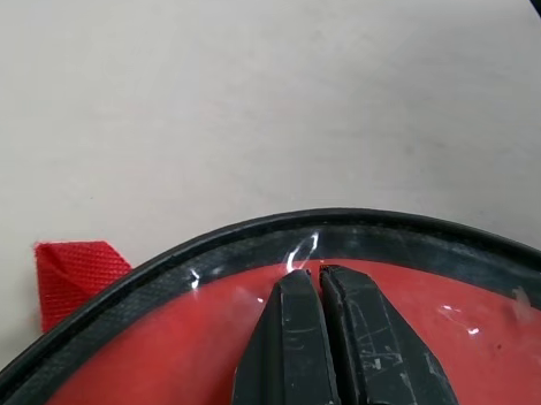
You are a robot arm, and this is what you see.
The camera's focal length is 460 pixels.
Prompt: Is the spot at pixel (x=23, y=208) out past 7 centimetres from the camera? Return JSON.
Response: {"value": true}

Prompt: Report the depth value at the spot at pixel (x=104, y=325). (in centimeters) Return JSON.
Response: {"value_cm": 9.7}

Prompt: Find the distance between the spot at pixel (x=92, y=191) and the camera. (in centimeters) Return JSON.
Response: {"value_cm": 14.0}

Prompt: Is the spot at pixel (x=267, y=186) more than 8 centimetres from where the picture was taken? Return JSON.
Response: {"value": true}

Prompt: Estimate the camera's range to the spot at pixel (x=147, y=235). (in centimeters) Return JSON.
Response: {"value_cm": 13.2}

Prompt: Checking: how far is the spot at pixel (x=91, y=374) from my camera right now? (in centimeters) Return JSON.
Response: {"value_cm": 9.2}

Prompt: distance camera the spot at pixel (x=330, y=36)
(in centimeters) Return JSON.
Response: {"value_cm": 20.6}

